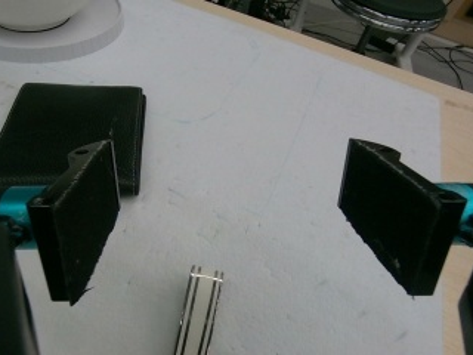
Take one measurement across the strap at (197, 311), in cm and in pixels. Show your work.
Physical size ≈ 1.6 cm
Edges: (183, 309), (215, 315)
Apparent size = √((215 - 183)² + (315 - 309)²) = 33 px
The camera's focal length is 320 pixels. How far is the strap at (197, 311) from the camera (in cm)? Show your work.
Distance from the camera = focal length × physical size / apparent size = 320 × 1.6 / 33 = 15.5 cm
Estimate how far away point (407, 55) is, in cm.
166.3
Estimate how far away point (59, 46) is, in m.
0.30
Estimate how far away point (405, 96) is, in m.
0.34
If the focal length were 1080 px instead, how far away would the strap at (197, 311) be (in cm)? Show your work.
Distance from the camera = focal length × physical size / apparent size = 1080 × 1.6 / 33 = 52.4 cm
